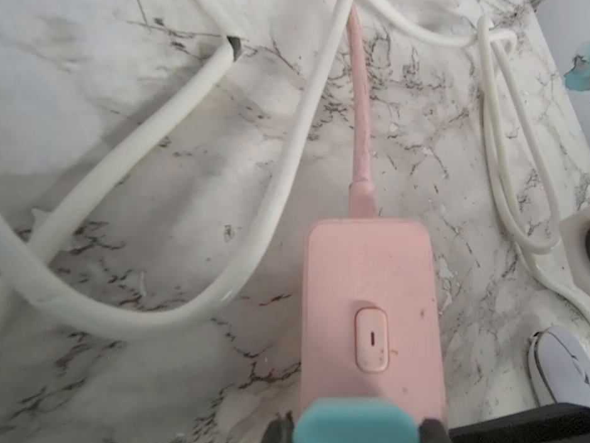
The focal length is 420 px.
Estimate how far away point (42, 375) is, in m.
0.107
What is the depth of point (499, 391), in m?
0.238
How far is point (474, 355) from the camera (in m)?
0.232
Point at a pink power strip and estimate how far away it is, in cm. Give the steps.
Position in the image: (369, 333)
Endpoints: (303, 318), (437, 321)
Size in the image = √((437 − 303)² + (321 − 318)²) = 134 px
Physical size ≈ 4.0 cm
Depth = focal length × physical size / size in the image = 420 × 4.0 / 134 = 12.5 cm
